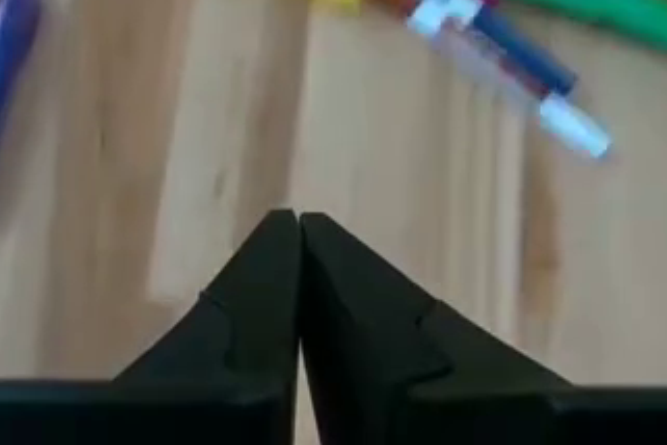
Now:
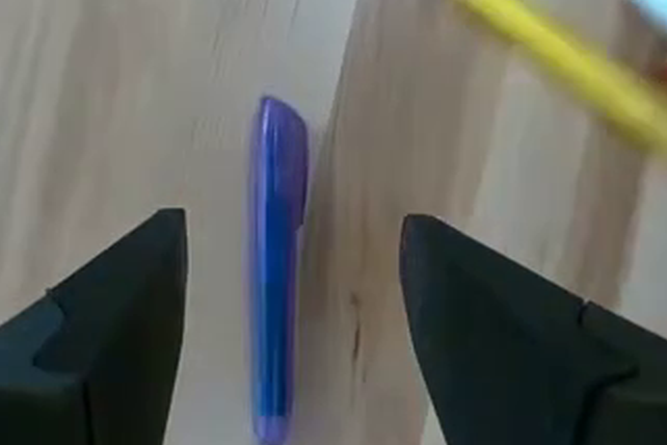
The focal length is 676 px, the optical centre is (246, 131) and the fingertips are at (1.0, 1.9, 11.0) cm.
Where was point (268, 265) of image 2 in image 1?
out of view
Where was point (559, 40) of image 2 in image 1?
out of view
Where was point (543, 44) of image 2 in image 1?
out of view
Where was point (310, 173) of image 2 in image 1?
[47, 20]
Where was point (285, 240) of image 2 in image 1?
[15, 58]
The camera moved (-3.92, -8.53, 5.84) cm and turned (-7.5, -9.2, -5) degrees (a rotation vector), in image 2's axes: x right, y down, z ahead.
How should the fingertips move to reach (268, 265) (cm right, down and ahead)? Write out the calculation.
In image 1: out of view, so can't triangulate
Depth ≈ 16.8 cm
Right of the camera = (x - centre x) × depth / focal length = (268 - 246) × 16.8 / 676 = 0.5 cm
Down from the camera = (y - centre y) × depth / focal length = (265 - 131) × 16.8 / 676 = 3.3 cm
From the fingertips = (right, down, depth) - fingertips = (0.5, 3.3, 16.8) - (1.0, 1.9, 11.0) = (-0.5, 1.4, 5.8) cm
Between the fingers? no
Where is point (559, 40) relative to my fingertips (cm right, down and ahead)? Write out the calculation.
In image 1: out of view, so can't triangulate
Depth ≈ 17.7 cm
Right of the camera = (x - centre x) × depth / focal length = (559 - 246) × 17.7 / 676 = 8.2 cm
Down from the camera = (y - centre y) × depth / focal length = (40 - 131) × 17.7 / 676 = -2.4 cm
From the fingertips = (right, down, depth) - fingertips = (8.2, -2.4, 17.7) - (1.0, 1.9, 11.0) = (7.2, -4.3, 6.7) cm
Between the fingers? no
